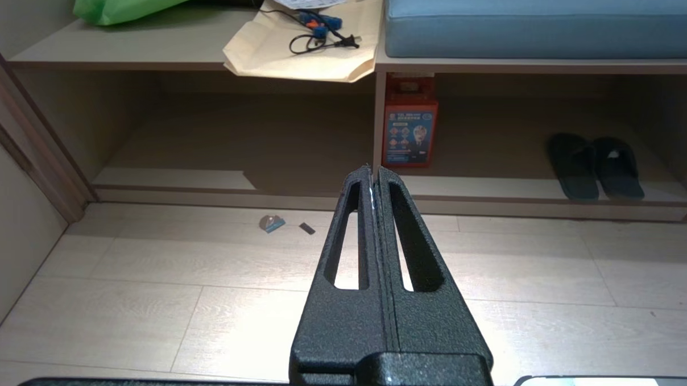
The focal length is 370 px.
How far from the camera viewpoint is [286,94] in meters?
1.316

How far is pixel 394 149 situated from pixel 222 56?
1.597 feet

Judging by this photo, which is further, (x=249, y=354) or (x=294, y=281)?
(x=294, y=281)

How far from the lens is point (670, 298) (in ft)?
2.689

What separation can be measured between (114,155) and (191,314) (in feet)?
1.995

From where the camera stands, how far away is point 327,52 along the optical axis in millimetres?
756

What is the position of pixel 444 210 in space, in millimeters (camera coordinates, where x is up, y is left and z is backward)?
(-46, -271, -996)

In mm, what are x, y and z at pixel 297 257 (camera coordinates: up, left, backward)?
(-161, 117, -924)

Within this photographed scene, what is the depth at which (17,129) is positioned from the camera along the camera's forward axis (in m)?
0.846

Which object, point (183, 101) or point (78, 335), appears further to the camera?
point (183, 101)

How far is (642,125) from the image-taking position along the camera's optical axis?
3.664 ft

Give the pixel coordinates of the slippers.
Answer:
(600, 167)

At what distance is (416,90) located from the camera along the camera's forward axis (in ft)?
3.173

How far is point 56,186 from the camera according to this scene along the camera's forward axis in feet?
3.114

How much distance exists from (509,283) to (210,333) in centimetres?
68.2

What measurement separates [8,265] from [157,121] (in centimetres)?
58.7

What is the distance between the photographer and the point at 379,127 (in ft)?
2.752
